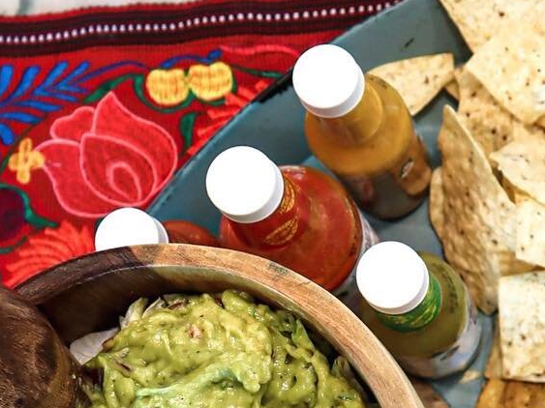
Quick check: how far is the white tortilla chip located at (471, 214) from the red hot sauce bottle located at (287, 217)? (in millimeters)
Approximately 87 mm
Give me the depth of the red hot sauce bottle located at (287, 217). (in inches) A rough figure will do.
Approximately 24 in
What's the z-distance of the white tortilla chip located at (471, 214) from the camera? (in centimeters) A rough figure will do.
Approximately 66 cm
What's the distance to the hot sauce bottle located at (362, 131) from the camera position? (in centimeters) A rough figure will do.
Approximately 62 cm
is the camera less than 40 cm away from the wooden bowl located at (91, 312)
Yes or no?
No
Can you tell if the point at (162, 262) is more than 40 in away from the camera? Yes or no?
No
